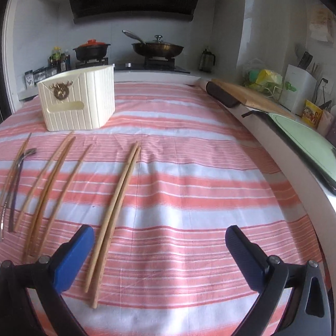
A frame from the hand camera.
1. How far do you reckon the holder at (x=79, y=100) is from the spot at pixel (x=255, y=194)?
34.7cm.
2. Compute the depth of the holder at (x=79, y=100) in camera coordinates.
25.3cm.
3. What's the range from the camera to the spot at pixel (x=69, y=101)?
25.1cm.
